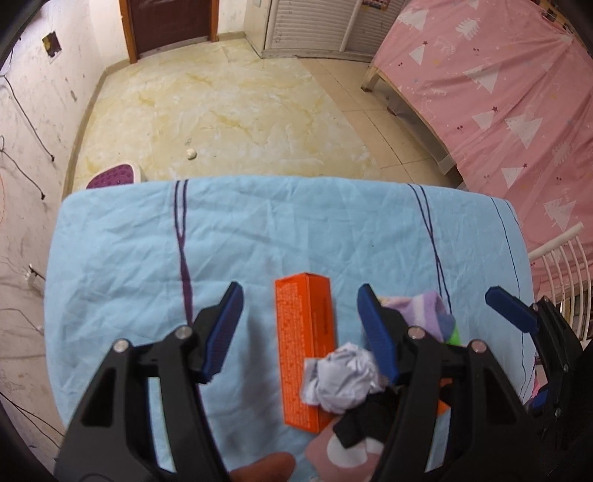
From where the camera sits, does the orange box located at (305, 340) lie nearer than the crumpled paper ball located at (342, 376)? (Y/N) N
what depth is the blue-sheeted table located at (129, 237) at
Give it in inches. 5.1 inches
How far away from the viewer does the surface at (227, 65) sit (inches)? 53.7 inches
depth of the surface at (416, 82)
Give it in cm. 109.4 centimeters
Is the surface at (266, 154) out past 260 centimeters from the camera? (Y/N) N
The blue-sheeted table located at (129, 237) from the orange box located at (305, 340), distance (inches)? 5.3 inches
